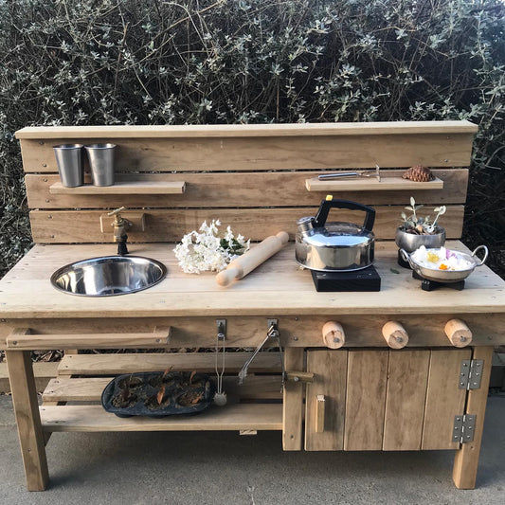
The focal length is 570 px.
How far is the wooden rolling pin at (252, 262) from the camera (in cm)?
248.0
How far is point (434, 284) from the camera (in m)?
2.295
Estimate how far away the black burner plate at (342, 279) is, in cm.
227.7
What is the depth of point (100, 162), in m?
2.686
